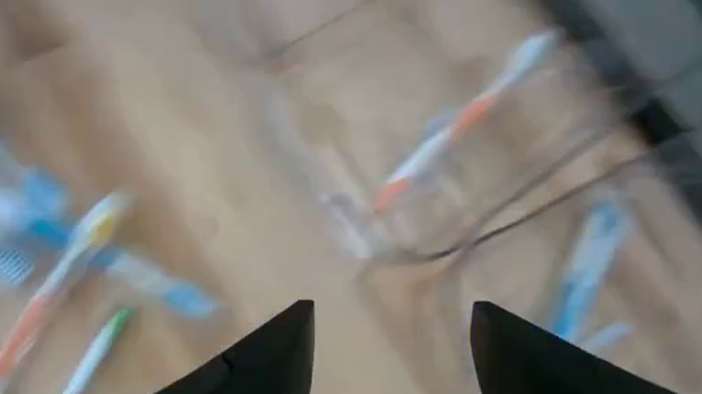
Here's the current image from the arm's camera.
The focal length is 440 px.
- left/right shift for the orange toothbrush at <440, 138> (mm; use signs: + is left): -54
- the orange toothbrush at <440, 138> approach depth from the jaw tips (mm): 226
